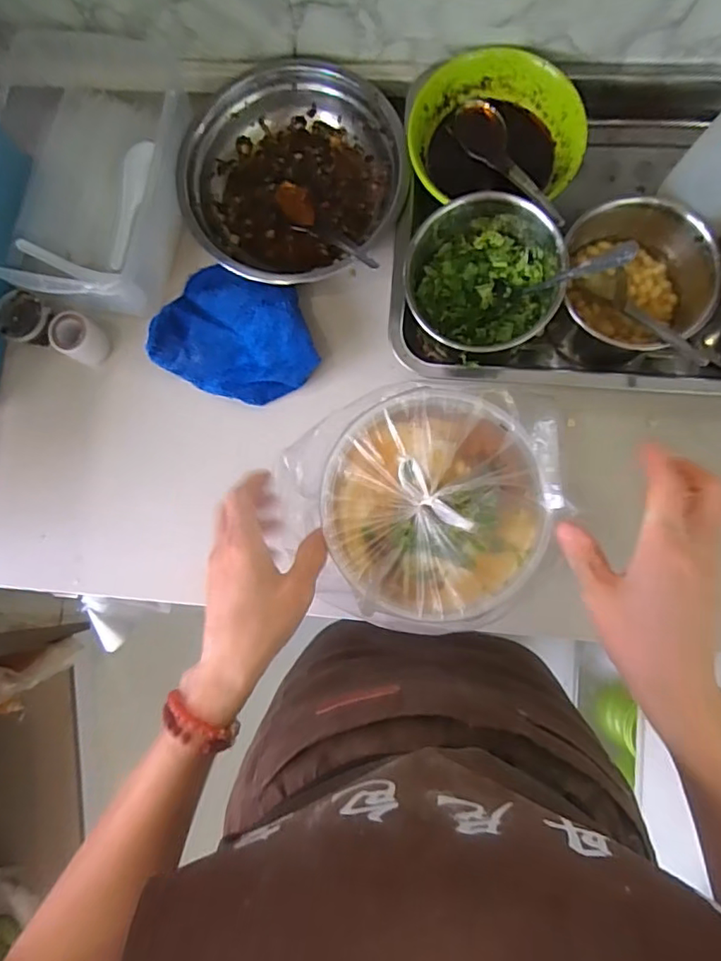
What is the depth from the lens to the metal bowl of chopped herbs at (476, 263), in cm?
46.6
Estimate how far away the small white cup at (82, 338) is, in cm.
51.6
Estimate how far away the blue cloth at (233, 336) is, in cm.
51.2
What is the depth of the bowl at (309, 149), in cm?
51.6
